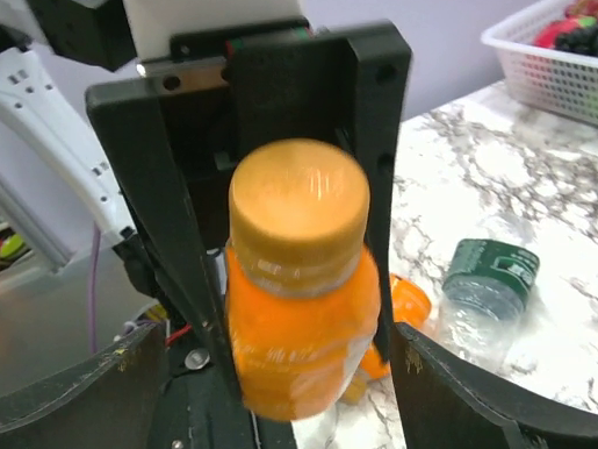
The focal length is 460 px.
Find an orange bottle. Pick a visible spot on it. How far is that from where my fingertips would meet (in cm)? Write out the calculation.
Where the fingertips would meet: pixel (274, 334), depth ≈ 14.9 cm
Orange bottle: pixel (304, 294), depth ≈ 13.7 cm
Ahead = object depth - fingertip depth = 13.7 - 14.9 = -1.2 cm
Right of the fingertips ≈ 0.9 cm
Down from the fingertips ≈ -1.3 cm
Total distance = √(ahead² + right² + down²) = √((-1.2)² + 0.9² + (-1.3)²) = 2.0 cm
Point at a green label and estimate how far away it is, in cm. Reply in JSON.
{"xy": [508, 264], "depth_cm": 40.5}
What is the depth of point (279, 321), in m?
0.14
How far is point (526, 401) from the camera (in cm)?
8.1
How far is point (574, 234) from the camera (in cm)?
46.8
